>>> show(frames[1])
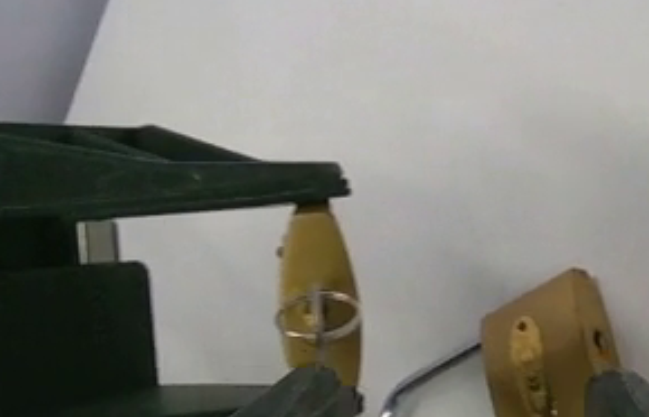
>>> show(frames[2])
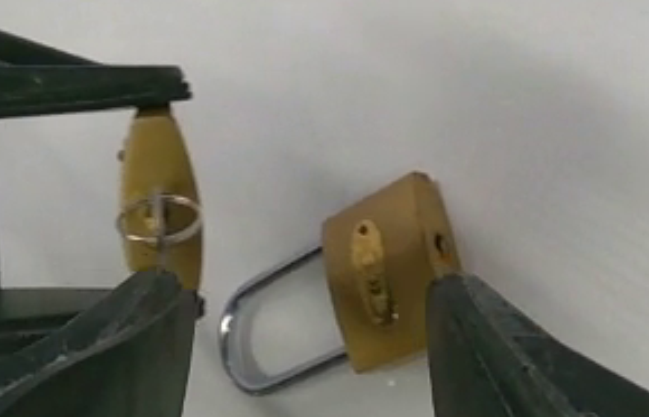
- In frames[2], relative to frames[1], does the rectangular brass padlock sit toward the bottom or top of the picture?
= top
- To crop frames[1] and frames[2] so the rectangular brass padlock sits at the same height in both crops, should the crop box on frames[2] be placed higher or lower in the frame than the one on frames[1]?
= higher
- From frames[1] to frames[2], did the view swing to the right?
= yes
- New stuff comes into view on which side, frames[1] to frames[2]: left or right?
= right
